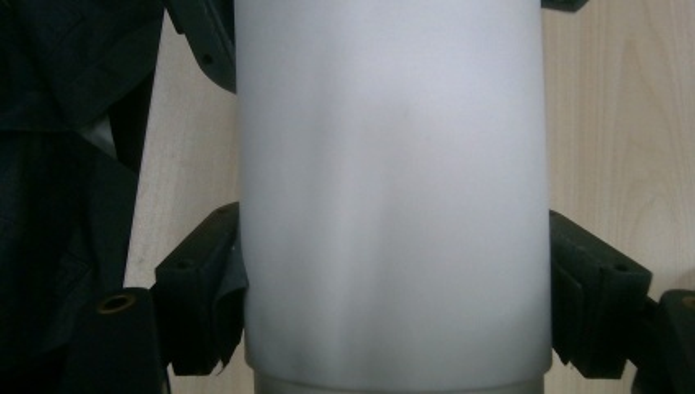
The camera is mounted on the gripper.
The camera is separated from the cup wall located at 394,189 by 6.0 centimeters.
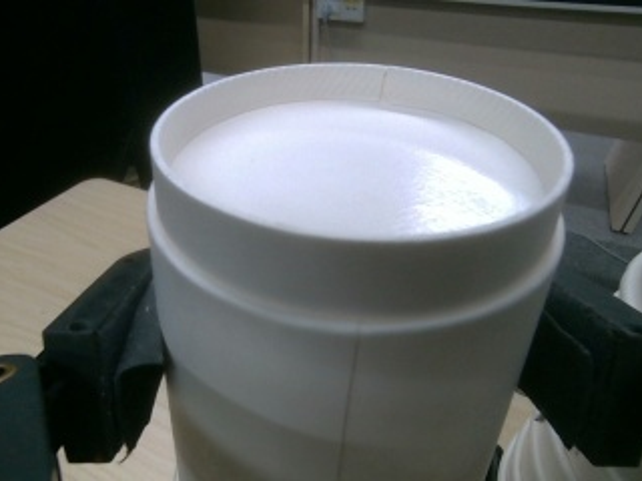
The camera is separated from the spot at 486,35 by 136.0 centimeters.
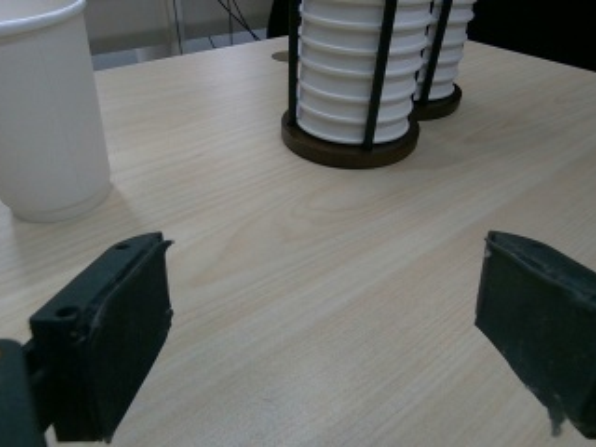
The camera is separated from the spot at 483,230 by 23.6 centimeters.
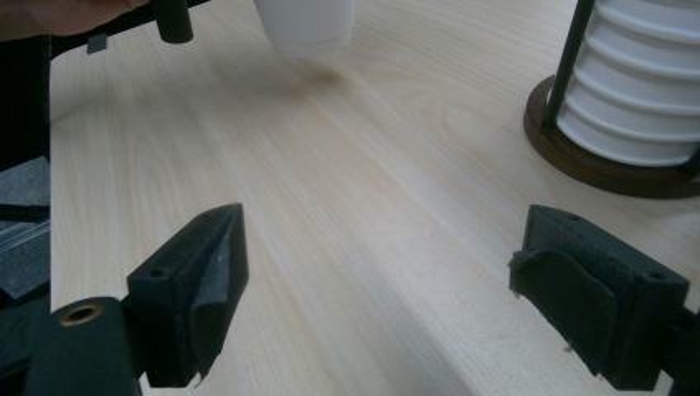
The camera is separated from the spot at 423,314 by 15.6 centimeters.
